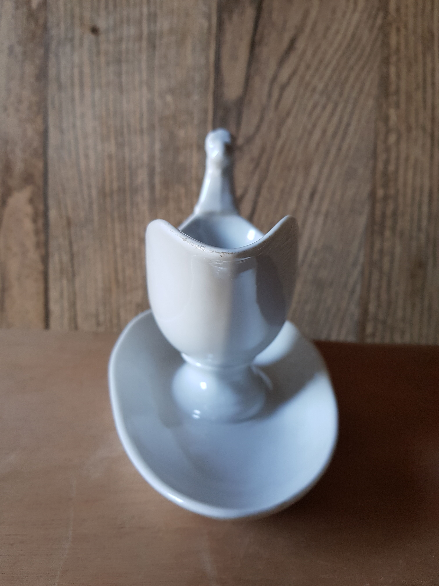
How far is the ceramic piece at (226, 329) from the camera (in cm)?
27.8
